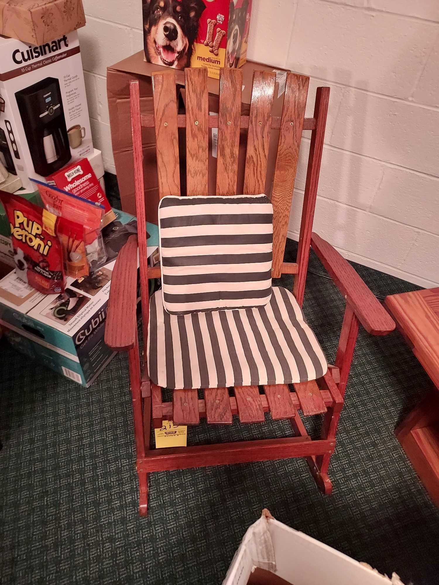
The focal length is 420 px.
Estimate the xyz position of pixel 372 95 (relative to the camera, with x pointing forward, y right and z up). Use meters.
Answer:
(1.42, 0.52, 0.67)

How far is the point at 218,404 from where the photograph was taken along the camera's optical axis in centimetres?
101

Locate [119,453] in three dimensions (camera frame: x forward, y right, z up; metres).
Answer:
(1.33, -0.32, -0.51)

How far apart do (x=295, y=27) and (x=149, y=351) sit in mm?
1162

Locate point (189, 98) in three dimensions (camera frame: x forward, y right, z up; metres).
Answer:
(1.06, -0.08, 0.49)

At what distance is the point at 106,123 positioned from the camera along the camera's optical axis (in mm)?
1927

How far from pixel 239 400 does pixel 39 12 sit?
50.6 inches

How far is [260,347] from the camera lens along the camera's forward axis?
1.12 metres

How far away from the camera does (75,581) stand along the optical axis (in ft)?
3.55

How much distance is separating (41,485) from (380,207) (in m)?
1.53

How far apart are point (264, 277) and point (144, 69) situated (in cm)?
78

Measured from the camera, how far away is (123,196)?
5.47 ft

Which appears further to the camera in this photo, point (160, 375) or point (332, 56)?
point (332, 56)

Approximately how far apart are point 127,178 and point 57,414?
89 centimetres

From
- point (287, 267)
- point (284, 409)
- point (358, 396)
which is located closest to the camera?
point (284, 409)

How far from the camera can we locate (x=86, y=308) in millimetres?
1406

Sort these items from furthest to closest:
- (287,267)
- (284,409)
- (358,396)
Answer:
1. (358,396)
2. (287,267)
3. (284,409)

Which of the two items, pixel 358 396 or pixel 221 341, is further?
pixel 358 396

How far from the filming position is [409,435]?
4.46 feet

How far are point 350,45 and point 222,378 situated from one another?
1144mm

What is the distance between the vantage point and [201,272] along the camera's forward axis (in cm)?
117

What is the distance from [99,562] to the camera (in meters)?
1.12
